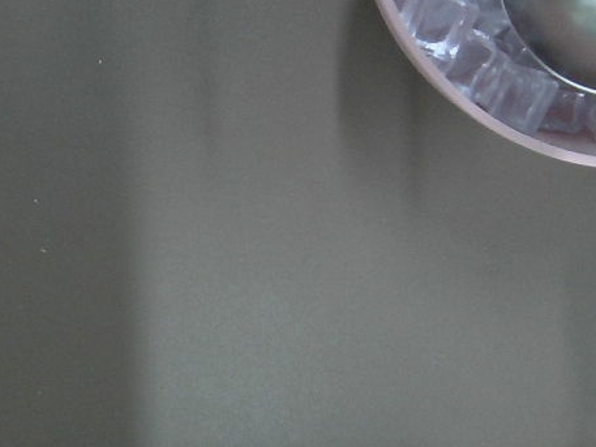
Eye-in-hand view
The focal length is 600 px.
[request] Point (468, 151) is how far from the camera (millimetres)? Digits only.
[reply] 304
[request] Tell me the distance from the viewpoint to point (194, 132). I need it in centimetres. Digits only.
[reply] 29.5
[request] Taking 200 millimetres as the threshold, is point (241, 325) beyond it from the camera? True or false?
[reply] true
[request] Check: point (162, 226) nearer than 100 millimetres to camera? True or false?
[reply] false
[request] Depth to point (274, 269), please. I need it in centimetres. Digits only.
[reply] 30.7
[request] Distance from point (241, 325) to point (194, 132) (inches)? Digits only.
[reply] 4.0
